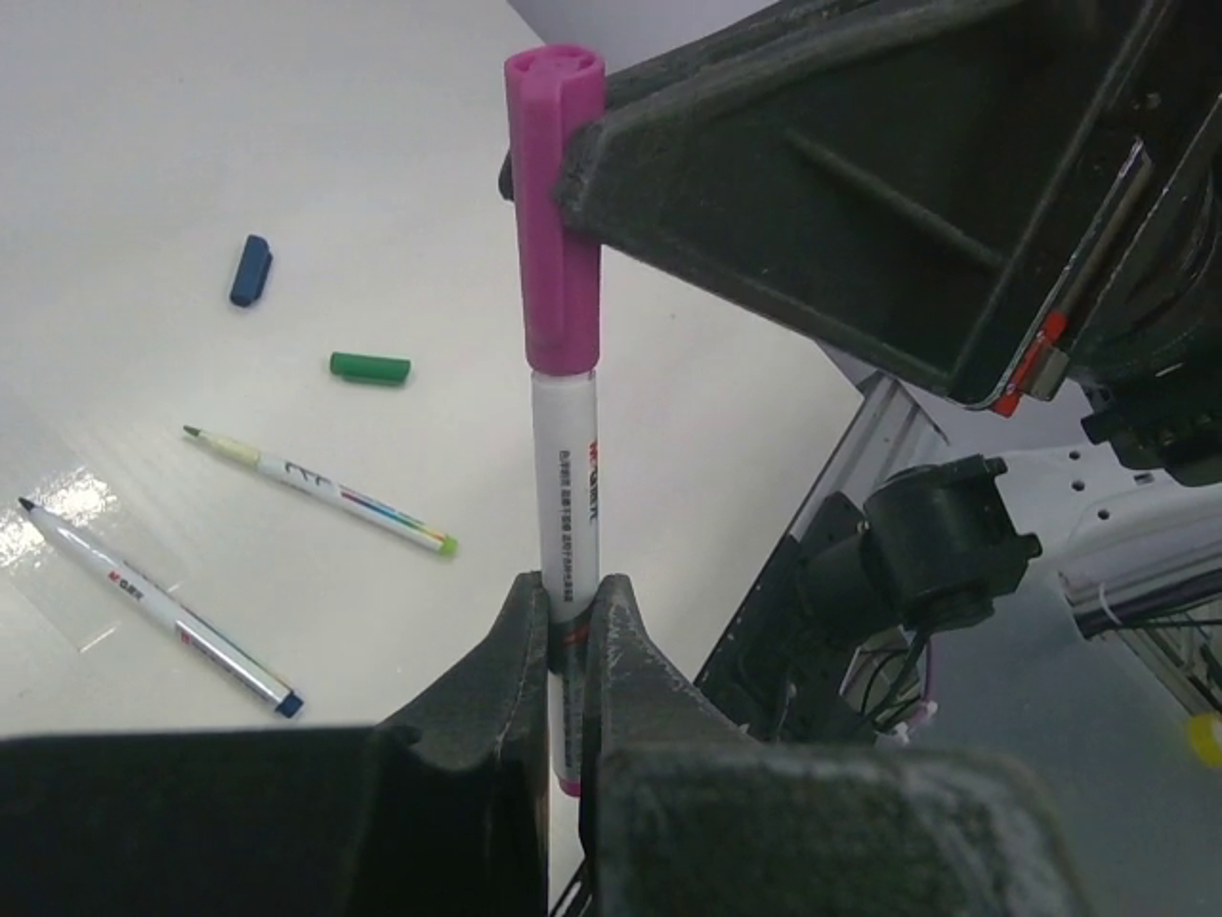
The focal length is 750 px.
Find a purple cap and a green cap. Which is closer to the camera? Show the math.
Purple cap: at (558, 81), depth: about 8.6 cm
Green cap: at (379, 371), depth: about 39.8 cm
Compare the depths: 8.6 < 39.8
Closer: purple cap
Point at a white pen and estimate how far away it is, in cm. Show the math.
Pixel: (163, 610)
Edges: (19, 500), (296, 709)
Apparent size = sqrt((296 - 19)^2 + (709 - 500)^2) = 347 px
True size: about 13.5 cm
Depth = focal length * true size / apparent size = 750 * 13.5 / 347 = 29.2 cm
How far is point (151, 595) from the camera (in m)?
0.29
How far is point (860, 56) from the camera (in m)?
0.10
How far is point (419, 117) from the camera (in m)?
0.52
